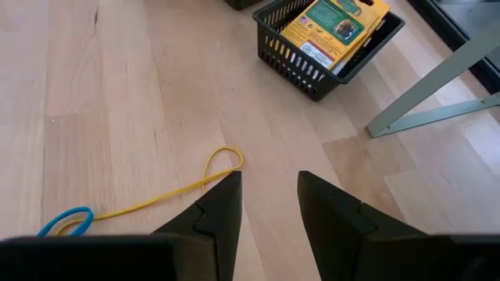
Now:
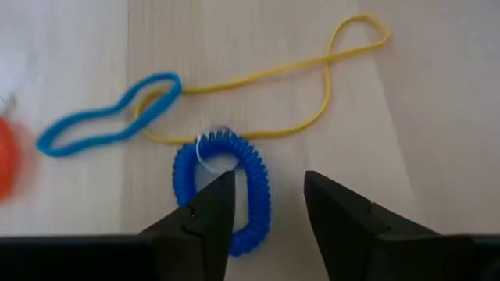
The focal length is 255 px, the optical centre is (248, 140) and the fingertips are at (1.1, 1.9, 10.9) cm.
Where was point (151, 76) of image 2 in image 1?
[66, 211]
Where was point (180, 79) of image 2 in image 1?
[92, 211]
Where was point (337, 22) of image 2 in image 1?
[210, 153]
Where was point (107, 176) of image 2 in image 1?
out of view
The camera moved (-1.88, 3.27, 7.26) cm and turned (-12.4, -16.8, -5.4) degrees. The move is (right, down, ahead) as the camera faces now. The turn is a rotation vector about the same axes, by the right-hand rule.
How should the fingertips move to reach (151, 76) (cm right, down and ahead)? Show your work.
Match in image 1: (66, 211)
Lens distortion: small
Without the rotation = (66, 211) rotated by (12.4, 16.8, 5.4) degrees = (162, 137)
Parallax in y = 137 - 76 = 61 px
Pixels from centre = 137 - 140 = -3 px
Depth = (focal length * move down - pixels from centre * move ahead) / parallax = (255 * 3.27 - (-3) * 7.26) / 61 = (833.85 - (-21.78)) / 61 = 855.63 / 61 = 14.0 cm
Right of the camera = (x - centre x) * depth / focal length = (151 - 248) * 14.0 / 255 = -5.3 cm
Down from the camera = (y - centre y) * depth / focal length = (76 - 140) * 14.0 / 255 = -3.5 cm
Offset = (right, down, depth) - fingertips = (-5.3, -3.5, 14.0) - (1.1, 1.9, 10.9) = (-6.4, -5.4, 3.1) cm
Is that point where the fingertips would close? no
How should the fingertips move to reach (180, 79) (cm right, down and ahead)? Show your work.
Match in image 1: (92, 211)
Lens distortion: small
Without the rotation = (92, 211) rotated by (12.4, 16.8, 5.4) degrees = (182, 139)
Parallax in y = 139 - 79 = 60 px
Pixels from centre = 139 - 140 = -1 px
Depth = (focal length * move down - pixels from centre * move ahead) / parallax = (255 * 3.27 - (-1) * 7.26) / 60 = (833.85 - (-7.26)) / 60 = 841.11 / 60 = 14.0 cm
Right of the camera = (x - centre x) * depth / focal length = (180 - 248) * 14.0 / 255 = -3.7 cm
Down from the camera = (y - centre y) * depth / focal length = (79 - 140) * 14.0 / 255 = -3.3 cm
Offset = (right, down, depth) - fingertips = (-3.7, -3.3, 14.0) - (1.1, 1.9, 10.9) = (-4.8, -5.2, 3.1) cm
Is that point where the fingertips would close? no
